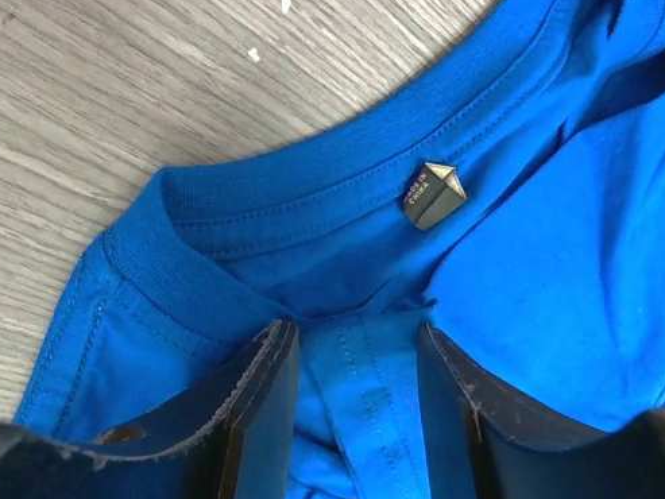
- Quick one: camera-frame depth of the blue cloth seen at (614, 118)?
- About 16.8 centimeters
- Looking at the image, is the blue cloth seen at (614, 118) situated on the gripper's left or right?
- Right
